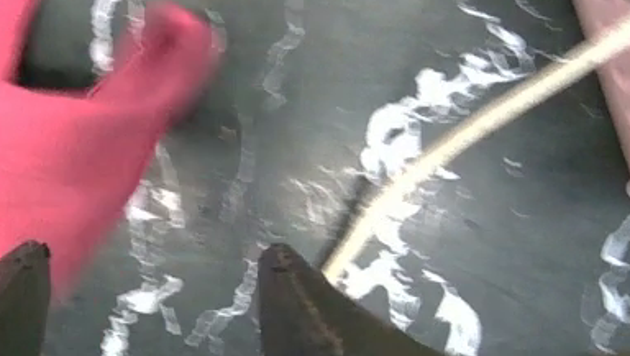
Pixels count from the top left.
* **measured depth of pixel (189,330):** 27 cm.
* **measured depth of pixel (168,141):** 25 cm.
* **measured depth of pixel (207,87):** 24 cm.
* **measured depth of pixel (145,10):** 23 cm.
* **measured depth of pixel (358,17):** 24 cm.
